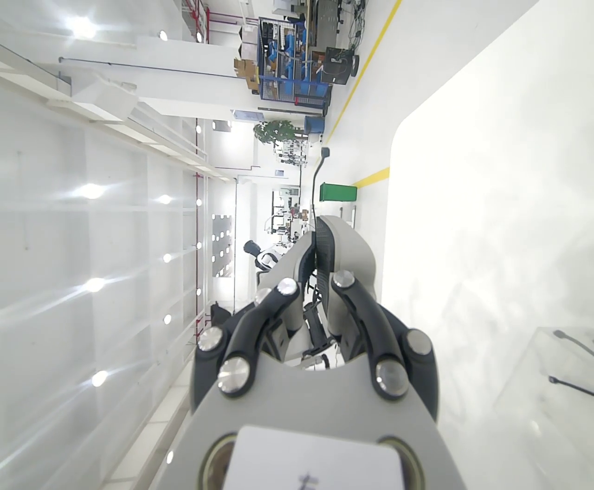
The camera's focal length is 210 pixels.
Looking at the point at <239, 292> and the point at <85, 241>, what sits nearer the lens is the point at <85, 241>.
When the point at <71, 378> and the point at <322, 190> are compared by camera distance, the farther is the point at <71, 378>.
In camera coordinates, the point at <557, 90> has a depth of 0.2 m.
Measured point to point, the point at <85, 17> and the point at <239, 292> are 7.4 m apart.
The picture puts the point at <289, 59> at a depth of 3.9 m.
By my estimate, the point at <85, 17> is 3.6 m from the camera.
